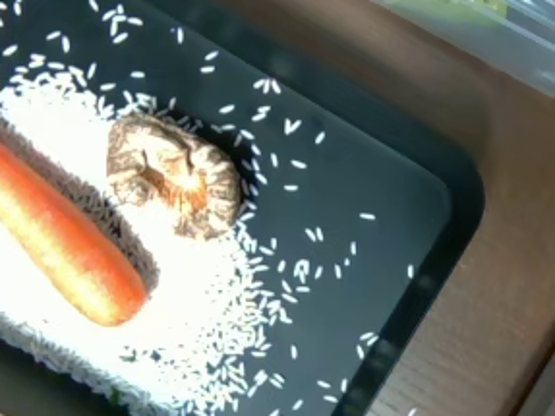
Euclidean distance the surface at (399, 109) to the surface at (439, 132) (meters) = 0.02
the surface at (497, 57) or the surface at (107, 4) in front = surface at (497, 57)
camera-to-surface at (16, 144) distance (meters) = 0.32
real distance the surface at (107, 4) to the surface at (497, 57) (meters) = 0.18
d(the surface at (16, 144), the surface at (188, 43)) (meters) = 0.09
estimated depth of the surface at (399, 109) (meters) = 0.29
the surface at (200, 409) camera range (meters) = 0.30
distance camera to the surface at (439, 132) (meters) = 0.28
